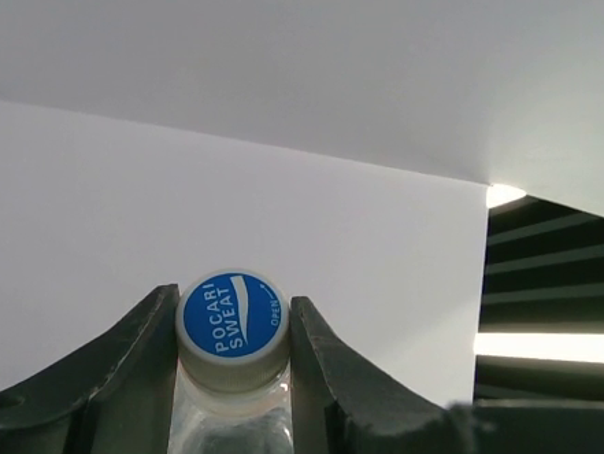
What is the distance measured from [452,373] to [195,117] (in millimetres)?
613

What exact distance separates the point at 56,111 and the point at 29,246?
8.50 inches

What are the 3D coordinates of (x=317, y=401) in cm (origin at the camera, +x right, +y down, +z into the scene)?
(0.2, 2.4, 7.6)

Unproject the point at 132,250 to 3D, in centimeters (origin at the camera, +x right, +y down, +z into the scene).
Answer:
(-26.3, 3.6, 81.3)

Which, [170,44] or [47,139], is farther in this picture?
[47,139]

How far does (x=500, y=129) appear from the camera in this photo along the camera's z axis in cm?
78.0

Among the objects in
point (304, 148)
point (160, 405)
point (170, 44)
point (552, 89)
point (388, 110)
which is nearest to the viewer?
point (160, 405)

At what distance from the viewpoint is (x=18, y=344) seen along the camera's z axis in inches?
28.86

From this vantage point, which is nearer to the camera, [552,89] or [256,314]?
[256,314]

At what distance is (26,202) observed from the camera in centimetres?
77.4

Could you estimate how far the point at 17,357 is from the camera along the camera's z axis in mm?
729

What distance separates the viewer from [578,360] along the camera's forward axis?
1876 millimetres

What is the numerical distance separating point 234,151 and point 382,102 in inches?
10.93

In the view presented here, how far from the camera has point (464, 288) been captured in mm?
989

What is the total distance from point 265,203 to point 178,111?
0.206 meters

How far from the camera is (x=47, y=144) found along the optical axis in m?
0.801

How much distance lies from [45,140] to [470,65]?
2.007 ft

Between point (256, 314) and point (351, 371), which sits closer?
point (351, 371)

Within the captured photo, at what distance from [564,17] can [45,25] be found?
542mm

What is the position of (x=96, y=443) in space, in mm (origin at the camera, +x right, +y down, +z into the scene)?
(-27, 29, 68)

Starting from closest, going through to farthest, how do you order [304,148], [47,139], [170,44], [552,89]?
[170,44]
[552,89]
[47,139]
[304,148]

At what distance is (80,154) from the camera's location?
2.671ft

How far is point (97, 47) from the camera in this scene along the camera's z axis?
0.634m
